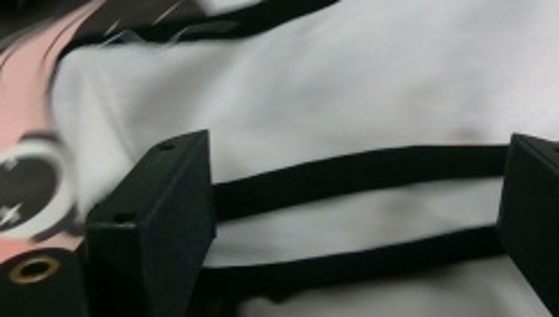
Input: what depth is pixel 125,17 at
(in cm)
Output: Pixel 125,17 lies at roughly 13.7 centimetres from the camera.
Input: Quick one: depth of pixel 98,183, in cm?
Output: Measured from the camera, pixel 98,183 is 10.0 centimetres away.
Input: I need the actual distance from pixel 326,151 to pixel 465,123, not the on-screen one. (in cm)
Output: Straight-line distance, pixel 326,151 to pixel 465,123: 3.8 centimetres.
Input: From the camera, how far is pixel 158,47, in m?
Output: In camera coordinates, pixel 158,47 has a depth of 0.127 metres.
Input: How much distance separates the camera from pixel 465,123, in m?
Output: The range from the camera to pixel 465,123 is 0.126 metres.
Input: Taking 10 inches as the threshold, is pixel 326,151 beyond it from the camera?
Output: Nope.
